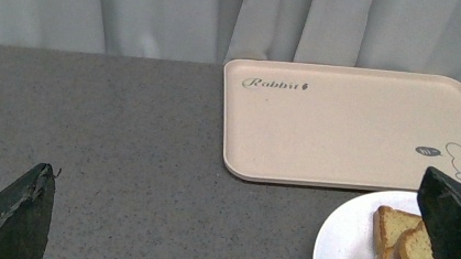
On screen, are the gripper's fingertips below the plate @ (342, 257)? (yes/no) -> no
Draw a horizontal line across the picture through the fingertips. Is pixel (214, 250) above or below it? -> below
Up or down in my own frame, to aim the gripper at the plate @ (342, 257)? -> down
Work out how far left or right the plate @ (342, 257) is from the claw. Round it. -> 13 centimeters to the right
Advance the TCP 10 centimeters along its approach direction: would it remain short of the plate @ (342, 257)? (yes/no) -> yes
